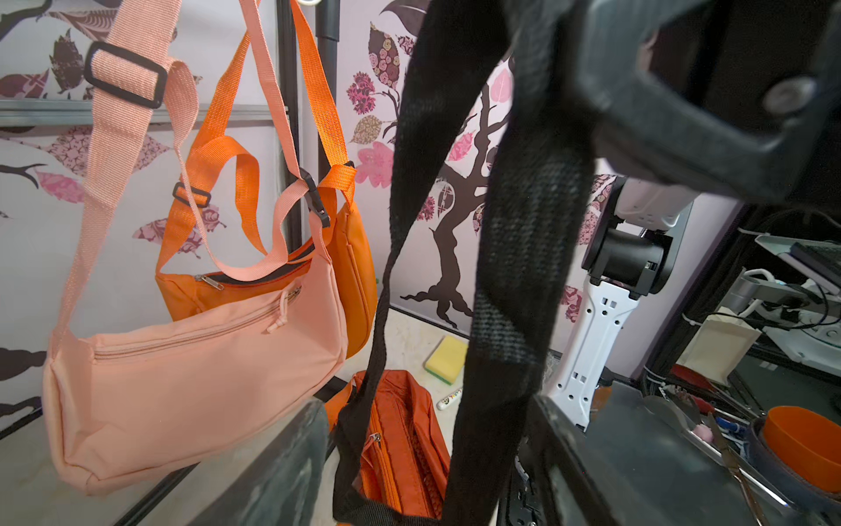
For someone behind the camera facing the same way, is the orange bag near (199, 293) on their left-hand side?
Yes.
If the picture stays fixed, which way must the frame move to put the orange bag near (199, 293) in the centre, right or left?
Left.
